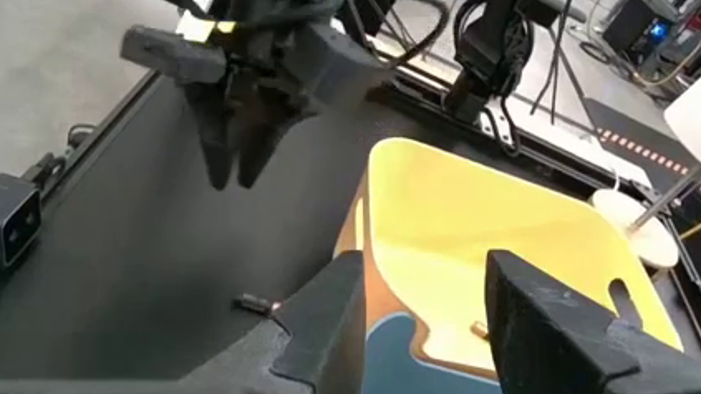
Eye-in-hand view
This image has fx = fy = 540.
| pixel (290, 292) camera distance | 0.46 m |
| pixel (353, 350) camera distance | 0.09 m |
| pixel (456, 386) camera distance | 0.37 m |
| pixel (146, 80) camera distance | 0.58 m |
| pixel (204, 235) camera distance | 0.47 m |
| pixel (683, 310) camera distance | 0.70 m |
